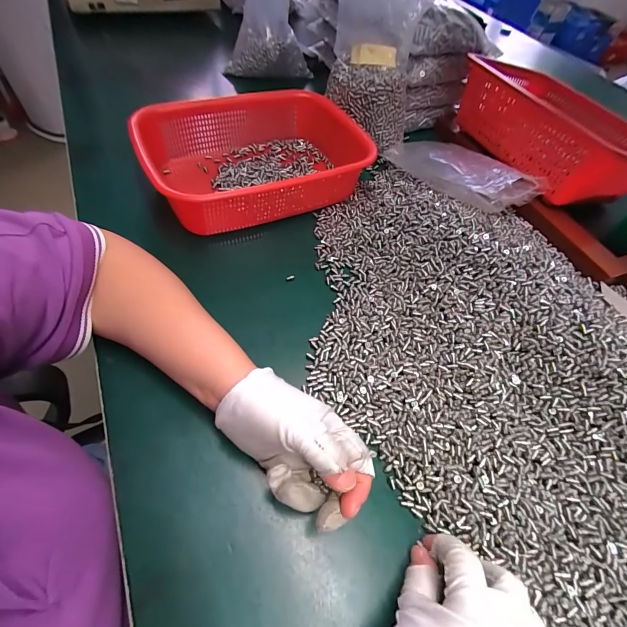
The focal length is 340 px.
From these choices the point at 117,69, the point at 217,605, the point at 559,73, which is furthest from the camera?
the point at 559,73

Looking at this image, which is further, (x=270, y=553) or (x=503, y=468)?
(x=503, y=468)

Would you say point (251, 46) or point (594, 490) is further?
point (251, 46)

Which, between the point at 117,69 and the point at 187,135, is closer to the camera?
the point at 187,135

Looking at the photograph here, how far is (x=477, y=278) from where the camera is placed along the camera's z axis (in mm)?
362

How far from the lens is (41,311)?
9.49 inches

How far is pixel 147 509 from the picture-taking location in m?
0.249

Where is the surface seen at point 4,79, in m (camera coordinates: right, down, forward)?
(-1.387, -1.051, 1.510)

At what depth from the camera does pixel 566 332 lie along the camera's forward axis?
1.082 feet

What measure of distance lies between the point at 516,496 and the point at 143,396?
326mm

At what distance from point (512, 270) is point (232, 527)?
359 mm

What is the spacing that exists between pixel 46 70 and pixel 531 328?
150.1 cm

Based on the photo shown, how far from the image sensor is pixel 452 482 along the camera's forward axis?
10.88 inches

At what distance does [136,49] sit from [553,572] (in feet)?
3.780

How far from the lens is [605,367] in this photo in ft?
1.029

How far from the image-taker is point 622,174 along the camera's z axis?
1.464 feet

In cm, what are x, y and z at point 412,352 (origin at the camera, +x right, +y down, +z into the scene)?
(10.1, 4.0, 34.2)

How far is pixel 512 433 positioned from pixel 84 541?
0.340 meters

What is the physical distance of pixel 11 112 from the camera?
1547 mm

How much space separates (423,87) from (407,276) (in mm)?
380

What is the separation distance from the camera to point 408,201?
0.442 meters

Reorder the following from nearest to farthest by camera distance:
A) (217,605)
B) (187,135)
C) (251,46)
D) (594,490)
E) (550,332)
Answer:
(217,605) → (594,490) → (550,332) → (187,135) → (251,46)

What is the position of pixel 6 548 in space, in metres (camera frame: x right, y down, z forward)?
(-0.169, 0.129, 0.185)
